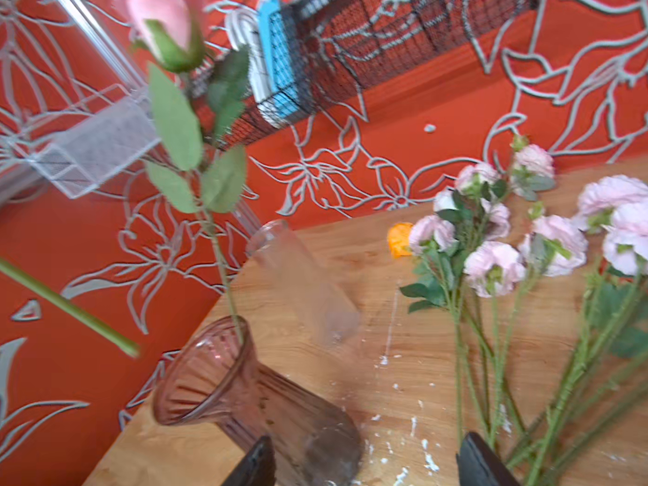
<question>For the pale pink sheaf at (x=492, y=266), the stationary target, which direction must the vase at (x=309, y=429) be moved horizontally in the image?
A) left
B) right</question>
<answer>B) right</answer>
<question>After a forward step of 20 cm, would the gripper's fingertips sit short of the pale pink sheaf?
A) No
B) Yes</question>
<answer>B) Yes</answer>
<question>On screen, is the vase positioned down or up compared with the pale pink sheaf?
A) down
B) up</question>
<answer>A) down</answer>
